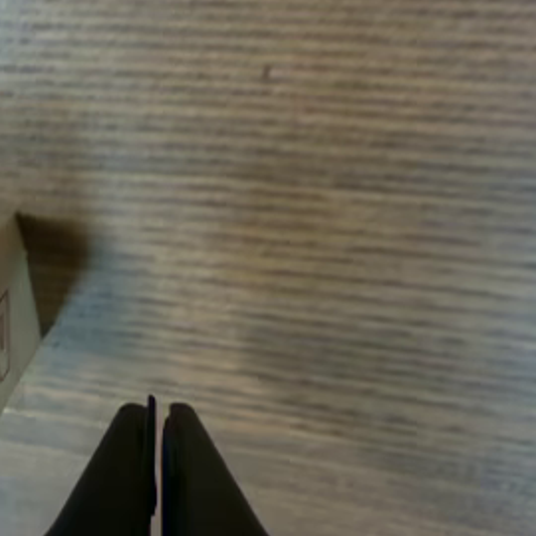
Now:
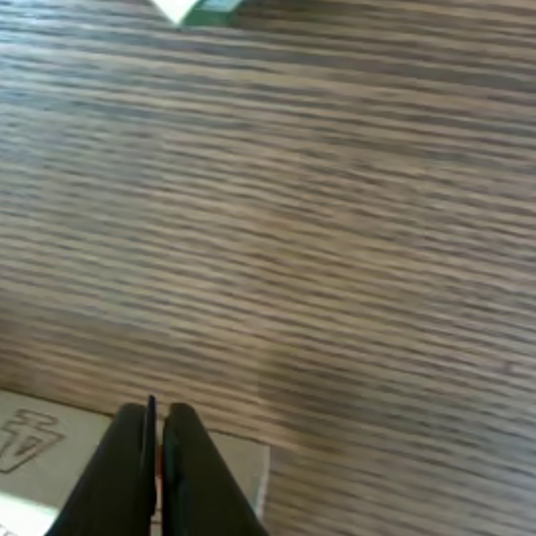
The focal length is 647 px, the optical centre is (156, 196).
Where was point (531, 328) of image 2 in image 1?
[280, 18]
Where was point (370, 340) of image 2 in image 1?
[114, 72]
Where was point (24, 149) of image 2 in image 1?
out of view
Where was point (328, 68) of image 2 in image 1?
out of view
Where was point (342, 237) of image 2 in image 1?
out of view
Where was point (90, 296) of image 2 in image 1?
out of view
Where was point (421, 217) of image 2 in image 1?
out of view
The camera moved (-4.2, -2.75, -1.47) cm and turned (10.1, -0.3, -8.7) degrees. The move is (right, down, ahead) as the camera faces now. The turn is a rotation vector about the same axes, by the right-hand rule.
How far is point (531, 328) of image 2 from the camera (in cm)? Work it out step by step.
Same point in image 1: (280, 18)
Lens distortion: small
With the camera's turn undone = (280, 18) rotated by (-10.1, 0.3, 8.7) degrees = (296, 156)
Shift in x = 296 - 531 = -235 px
Pixels from centre = 296 - 156 = 140 px
Depth = (focal length × move right - pixels from centre × move ahead) / shift = (647 × (-4.2) - 140 × (-1.47)) / (-235) = (-2717.4 - (-205.8)) / (-235) = -2511.6 / (-235) = 10.7 cm
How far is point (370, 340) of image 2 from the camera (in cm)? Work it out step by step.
Same point in image 1: (114, 72)
Lens distortion: small
With the camera's turn undone = (114, 72) rotated by (-10.1, 0.3, 8.7) degrees = (128, 183)
Shift in x = 128 - 370 = -242 px
Pixels from centre = 128 - 156 = -28 px
Depth = (focal length × move right - pixels from centre × move ahead) / shift = (647 × (-4.2) - (-28) × (-1.47)) / (-242) = (-2717.4 - 41.16) / (-242) = -2758.56 / (-242) = 11.4 cm
